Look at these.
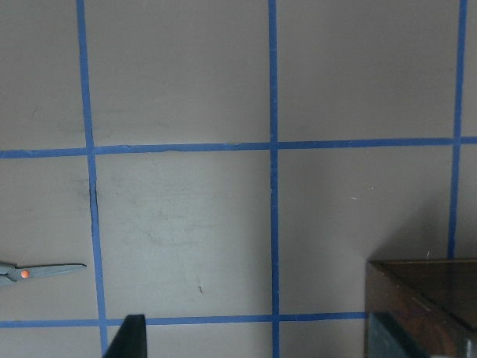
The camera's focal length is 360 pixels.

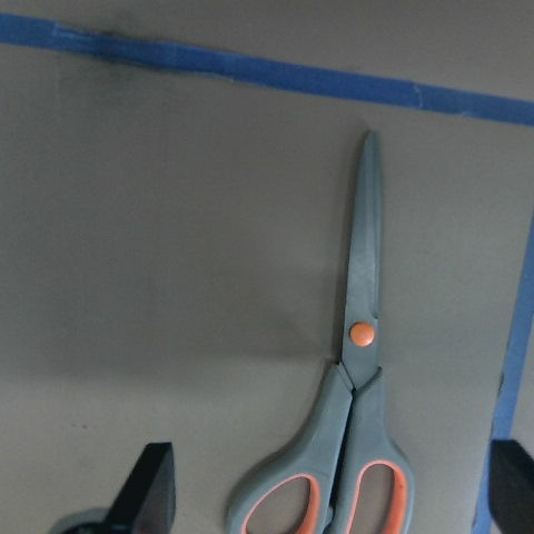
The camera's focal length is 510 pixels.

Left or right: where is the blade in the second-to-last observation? left
